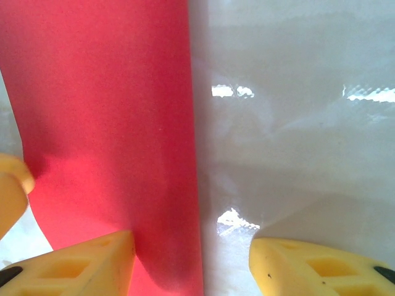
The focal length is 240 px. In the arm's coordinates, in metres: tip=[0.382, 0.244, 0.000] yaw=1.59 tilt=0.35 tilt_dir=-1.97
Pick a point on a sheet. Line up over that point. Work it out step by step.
Sheet: at (105, 123)
Going straight down, the gripper lands at: (199, 242)
Error right in the picture ≈ -0.030 m
Error up in the picture ≈ 0.047 m
Picture right, in the arm's axes = (cos(yaw), sin(yaw)) = (cos(1.59), sin(1.59)) = (-0.019, 1.000)
Picture up, in the arm's axes = (-sin(yaw), cos(yaw)) = (-1.000, -0.019)
Move = error right · picture right + error up · picture up = -0.030 · (-0.019, 1.000) + 0.047 · (-1.000, -0.019) = (-0.046, -0.031) m
New position = tip + move = (0.382, 0.244) + (-0.046, -0.031) = (0.336, 0.213) m
Length of the move = √((-0.046)² + (-0.031)²) = 0.055 m
Lined up to begin with (within 0.02 m)? 0.055 ≥ 0.02, so no
